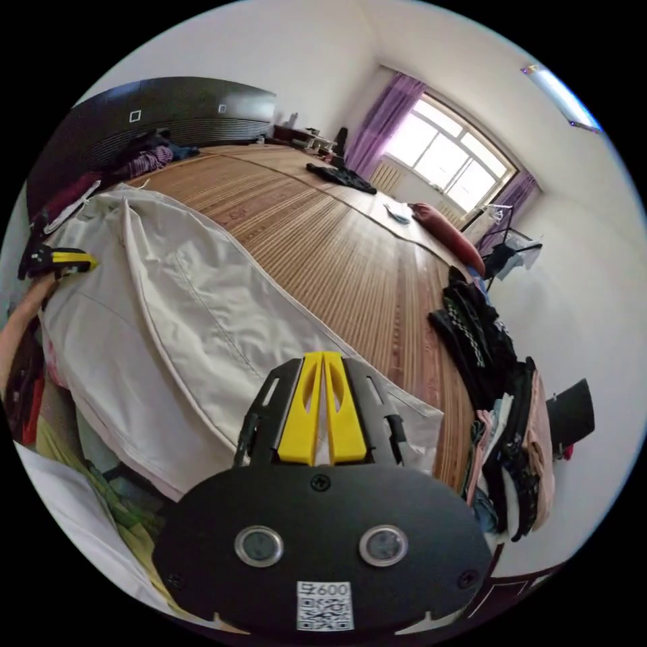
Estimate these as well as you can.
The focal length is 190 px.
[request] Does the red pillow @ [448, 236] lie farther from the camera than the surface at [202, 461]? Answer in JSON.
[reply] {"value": true}
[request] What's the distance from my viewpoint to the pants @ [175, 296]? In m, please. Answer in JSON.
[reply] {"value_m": 0.268}
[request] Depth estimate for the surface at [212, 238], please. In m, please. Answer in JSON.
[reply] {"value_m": 0.363}
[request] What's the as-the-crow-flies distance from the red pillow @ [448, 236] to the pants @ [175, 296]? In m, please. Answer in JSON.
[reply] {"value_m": 1.540}
